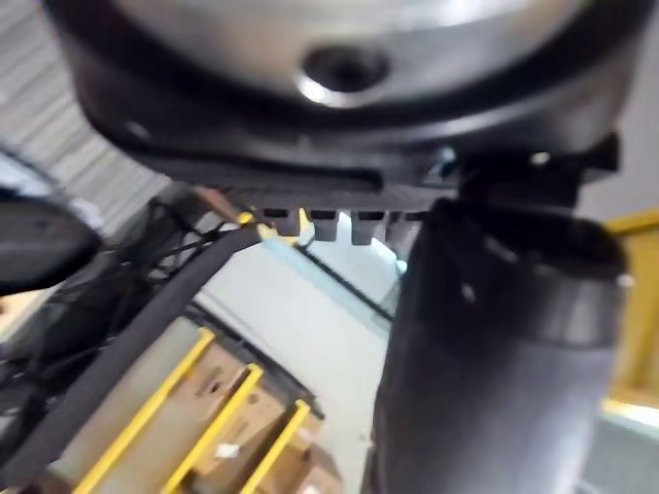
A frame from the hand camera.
Q1. Give me the depth of the spot at (x=463, y=44). Reply in plain English.
A1. Looks like 41 mm.

Q2. Figure out whether the spot at (x=10, y=205) or the spot at (x=107, y=39) is nearer the camera. Reply in plain English.
A2. The spot at (x=107, y=39) is closest.

Q3. Please report the distance between the lens and the spot at (x=408, y=265). Reply in plain English.
A3. Maybe 61 mm.

